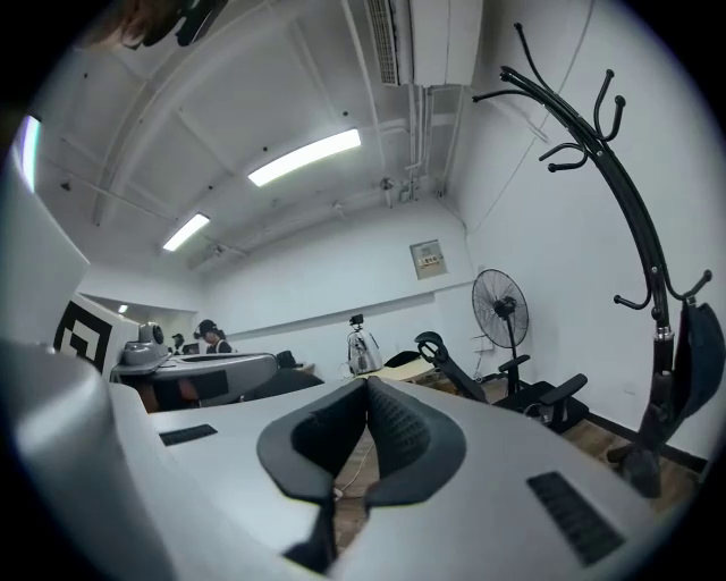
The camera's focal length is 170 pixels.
<question>From the camera's point of view, is the spot at pixel x=292, y=294 or the floor fan @ x=501, y=312 farther away?</question>
<answer>the spot at pixel x=292, y=294</answer>
<question>Give me the range from the camera to the spot at pixel x=411, y=342.</question>
<answer>8.1 ft</answer>
<question>checking depth order, the spot at pixel x=230, y=192 or the spot at pixel x=513, y=289 nearer the camera?</question>
<answer>the spot at pixel x=513, y=289</answer>
<question>Is the spot at pixel x=470, y=319 or the spot at pixel x=369, y=157 the nearer one?</question>
<answer>the spot at pixel x=369, y=157</answer>
<question>Estimate, in the real 3D scene, the distance from the spot at pixel x=292, y=294 to the floor fan @ x=501, y=312.</question>
<answer>10.0 ft</answer>
<question>What's the range from the camera to the spot at pixel x=494, y=237?</question>
<answer>5.9 ft</answer>
<question>In the actual world, the spot at pixel x=494, y=237 is how far from the spot at pixel x=411, y=342?</question>
<answer>6.0 ft</answer>
